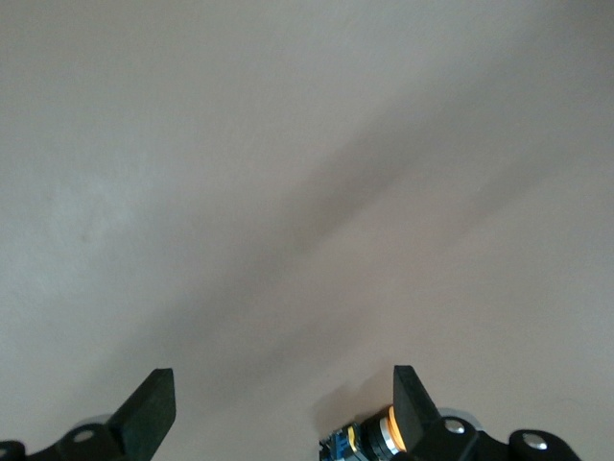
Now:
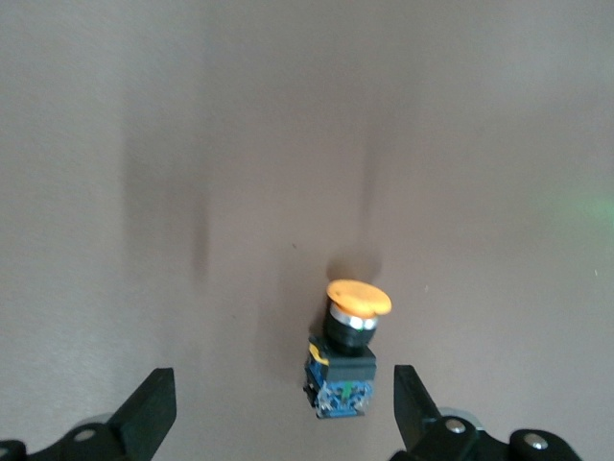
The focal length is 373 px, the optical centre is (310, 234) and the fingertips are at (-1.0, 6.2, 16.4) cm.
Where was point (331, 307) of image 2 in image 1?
[382, 419]
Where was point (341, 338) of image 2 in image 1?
[374, 444]
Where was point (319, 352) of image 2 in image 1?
[354, 438]
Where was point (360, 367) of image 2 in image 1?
out of view
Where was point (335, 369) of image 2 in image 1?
[355, 457]
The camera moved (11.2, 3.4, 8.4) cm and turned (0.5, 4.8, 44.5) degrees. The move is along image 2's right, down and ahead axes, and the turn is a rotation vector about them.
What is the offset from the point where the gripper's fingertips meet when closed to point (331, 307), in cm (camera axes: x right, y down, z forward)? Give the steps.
In image 1: (382, 419)
Lens distortion: small
With the camera's turn undone = (382, 419) rotated by (-0.5, -4.8, -44.5) degrees = (460, 328)
Parallax in x = 460 - 331 = 129 px
Pixels from centre = 460 - 310 = 150 px
Depth = (focal length * move right - pixels from centre * move ahead) / parallax = (373 * 11.2 - 150 * 8.4) / 129 = (4177.6 - 1260) / 129 = 2917.6 / 129 = 22.6 cm
Right of the camera = (x - centre x) * depth / focal length = (331 - 310) * 22.6 / 373 = 1.3 cm
Down from the camera = (y - centre y) * depth / focal length = (307 - 234) * 22.6 / 373 = 4.4 cm
From the fingertips = (right, down, depth) - fingertips = (1.3, 4.4, 22.6) - (-1.0, 6.2, 16.4) = (2.3, -1.8, 6.2) cm
Between the fingers? no
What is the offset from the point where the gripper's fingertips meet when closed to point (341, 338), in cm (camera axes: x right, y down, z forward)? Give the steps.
In image 1: (374, 444)
Lens distortion: small
With the camera's turn undone = (374, 444) rotated by (-0.5, -4.8, -44.5) degrees = (472, 351)
Parallax in x = 472 - 341 = 131 px
Pixels from centre = 472 - 310 = 162 px
Depth = (focal length * move right - pixels from centre * move ahead) / parallax = (373 * 11.2 - 162 * 8.4) / 131 = (4177.6 - 1360.8) / 131 = 2816.8 / 131 = 21.5 cm
Right of the camera = (x - centre x) * depth / focal length = (341 - 310) * 21.5 / 373 = 1.8 cm
Down from the camera = (y - centre y) * depth / focal length = (338 - 234) * 21.5 / 373 = 6.0 cm
From the fingertips = (right, down, depth) - fingertips = (1.8, 6.0, 21.5) - (-1.0, 6.2, 16.4) = (2.8, -0.2, 5.1) cm
Between the fingers? no
